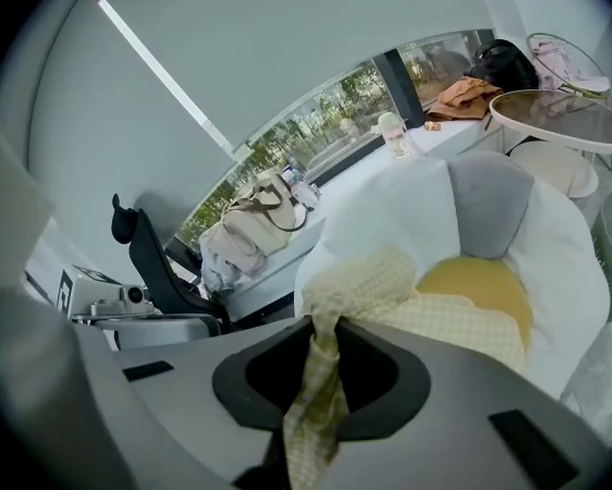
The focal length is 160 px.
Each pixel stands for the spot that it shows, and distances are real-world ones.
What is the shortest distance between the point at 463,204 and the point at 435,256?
0.607ft

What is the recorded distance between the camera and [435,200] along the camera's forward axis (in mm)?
395

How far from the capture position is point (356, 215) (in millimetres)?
500

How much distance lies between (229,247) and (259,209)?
0.642ft

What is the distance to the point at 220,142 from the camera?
604mm

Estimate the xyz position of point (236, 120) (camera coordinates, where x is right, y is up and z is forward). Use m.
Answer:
(-0.299, 0.509, 0.559)

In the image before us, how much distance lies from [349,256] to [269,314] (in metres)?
0.789

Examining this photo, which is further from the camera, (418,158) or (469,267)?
(418,158)

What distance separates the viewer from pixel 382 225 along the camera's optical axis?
0.477 m

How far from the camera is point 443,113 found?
0.489 metres

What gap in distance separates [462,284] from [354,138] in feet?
3.402

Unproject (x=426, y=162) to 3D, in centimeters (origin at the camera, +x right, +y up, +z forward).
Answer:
(37.8, 26.1, 40.4)

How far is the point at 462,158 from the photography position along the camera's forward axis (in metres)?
0.331

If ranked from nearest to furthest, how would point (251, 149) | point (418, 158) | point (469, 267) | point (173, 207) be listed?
1. point (469, 267)
2. point (418, 158)
3. point (173, 207)
4. point (251, 149)

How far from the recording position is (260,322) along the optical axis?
3.516 feet

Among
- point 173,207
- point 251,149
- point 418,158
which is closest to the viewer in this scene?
point 418,158

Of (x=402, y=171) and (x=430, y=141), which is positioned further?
(x=430, y=141)

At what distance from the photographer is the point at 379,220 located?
1.572 feet

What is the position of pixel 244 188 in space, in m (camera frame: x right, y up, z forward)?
(-0.437, 0.388, 1.092)

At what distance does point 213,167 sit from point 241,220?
30.6 cm

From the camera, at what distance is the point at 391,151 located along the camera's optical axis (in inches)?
22.22

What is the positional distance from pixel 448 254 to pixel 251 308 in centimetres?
106.3

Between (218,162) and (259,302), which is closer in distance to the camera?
(218,162)
